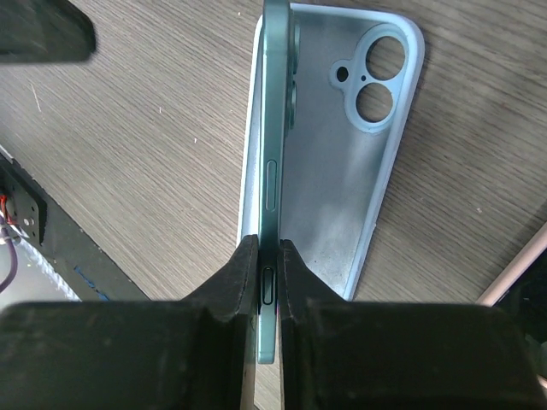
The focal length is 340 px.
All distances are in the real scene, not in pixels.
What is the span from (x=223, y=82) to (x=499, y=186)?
0.469 feet

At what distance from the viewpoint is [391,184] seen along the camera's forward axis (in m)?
0.154

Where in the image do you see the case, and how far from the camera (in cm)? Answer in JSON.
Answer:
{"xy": [342, 188], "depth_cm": 16.3}

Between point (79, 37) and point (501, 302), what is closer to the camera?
point (79, 37)

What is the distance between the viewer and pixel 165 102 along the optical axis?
215mm

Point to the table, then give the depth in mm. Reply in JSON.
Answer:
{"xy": [128, 171], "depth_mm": 262}

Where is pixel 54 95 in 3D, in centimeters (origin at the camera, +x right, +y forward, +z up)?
(-19.0, 28.5, 9.4)

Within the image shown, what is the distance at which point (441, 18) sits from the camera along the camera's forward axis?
0.123 metres

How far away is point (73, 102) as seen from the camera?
27.3cm

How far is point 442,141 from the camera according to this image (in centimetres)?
13.6

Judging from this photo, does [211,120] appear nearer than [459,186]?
No

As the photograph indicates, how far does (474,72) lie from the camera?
0.403 ft

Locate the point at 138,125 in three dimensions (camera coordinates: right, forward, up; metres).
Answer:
(-0.097, 0.237, 0.057)

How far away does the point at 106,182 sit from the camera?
28.4cm

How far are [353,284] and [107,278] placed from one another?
27.0 centimetres

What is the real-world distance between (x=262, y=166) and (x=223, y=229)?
124 millimetres

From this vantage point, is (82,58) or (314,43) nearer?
(82,58)

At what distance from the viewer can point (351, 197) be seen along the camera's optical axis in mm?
162

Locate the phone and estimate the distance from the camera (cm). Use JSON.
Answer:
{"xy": [276, 128], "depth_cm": 10.1}
